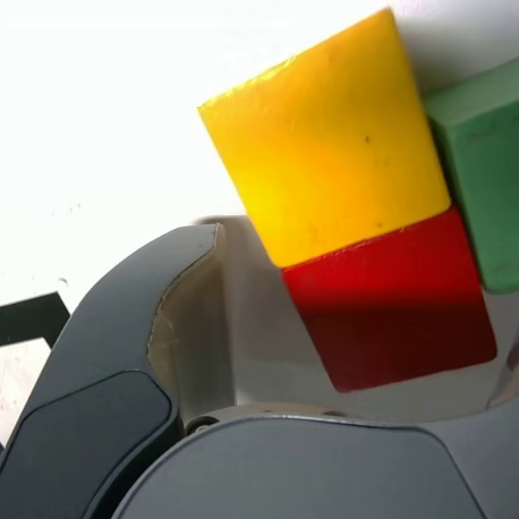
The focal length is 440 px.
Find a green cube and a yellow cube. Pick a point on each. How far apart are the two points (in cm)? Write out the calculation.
Green cube: pixel (509, 127), depth: about 8.1 cm
Yellow cube: pixel (322, 139), depth: about 9.1 cm
Gap across the image: about 3.3 cm
Depth gap = 9.1 - 8.1 = 1.0 cm
Straight-line distance = sqrt(gap across the image^2 + depth gap^2) = sqrt(3.3^2 + 1.0^2) = 3.4 cm
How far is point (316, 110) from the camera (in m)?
0.088
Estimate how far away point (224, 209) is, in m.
0.142
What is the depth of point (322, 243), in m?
0.101
